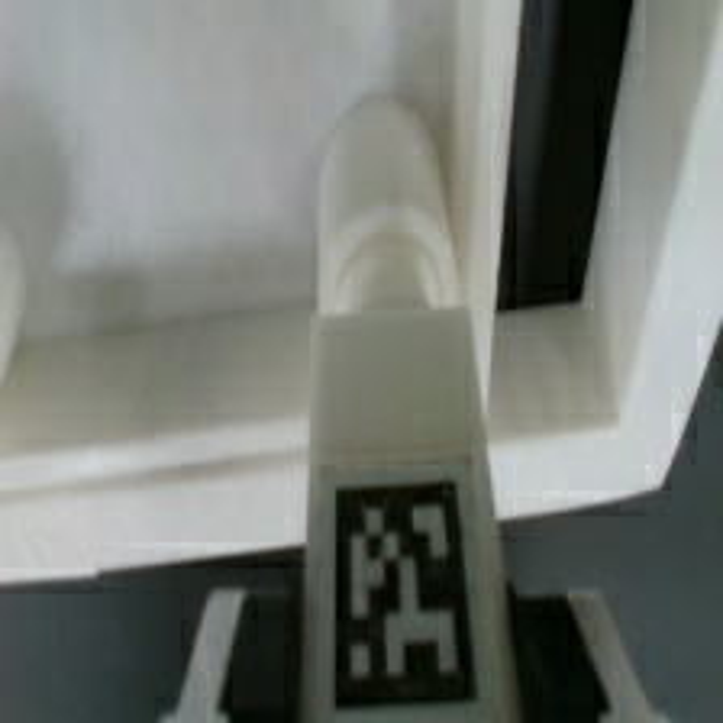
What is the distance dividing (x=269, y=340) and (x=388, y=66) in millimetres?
57

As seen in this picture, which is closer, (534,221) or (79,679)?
(534,221)

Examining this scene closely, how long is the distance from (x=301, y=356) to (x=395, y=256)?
5.9 centimetres

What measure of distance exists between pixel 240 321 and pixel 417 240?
0.246 feet

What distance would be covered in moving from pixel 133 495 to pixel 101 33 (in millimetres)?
68

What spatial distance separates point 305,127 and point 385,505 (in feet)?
0.238

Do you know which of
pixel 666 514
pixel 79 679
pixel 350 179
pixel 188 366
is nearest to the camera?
pixel 350 179

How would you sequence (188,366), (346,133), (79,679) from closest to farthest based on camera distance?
(346,133) → (188,366) → (79,679)

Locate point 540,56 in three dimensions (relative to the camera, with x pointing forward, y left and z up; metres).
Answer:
(0.128, -0.043, 0.042)

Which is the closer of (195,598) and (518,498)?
(518,498)

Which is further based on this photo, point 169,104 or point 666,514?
point 666,514

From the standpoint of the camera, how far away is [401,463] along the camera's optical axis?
78 millimetres

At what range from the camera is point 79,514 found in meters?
0.144

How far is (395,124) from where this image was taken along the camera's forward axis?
0.120m

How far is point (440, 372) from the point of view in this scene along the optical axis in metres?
0.083

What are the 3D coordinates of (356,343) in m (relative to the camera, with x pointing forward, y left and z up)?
(0.086, 0.002, 0.001)

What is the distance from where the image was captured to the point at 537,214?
5.81 inches

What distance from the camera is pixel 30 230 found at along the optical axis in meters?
0.137

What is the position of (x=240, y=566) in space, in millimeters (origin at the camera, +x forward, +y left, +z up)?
(208, 51, -48)

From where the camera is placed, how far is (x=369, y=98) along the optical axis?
12.7 cm

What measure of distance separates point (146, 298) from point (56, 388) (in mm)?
28

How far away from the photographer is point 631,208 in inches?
5.12

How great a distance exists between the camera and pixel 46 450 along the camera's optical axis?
13.7 cm
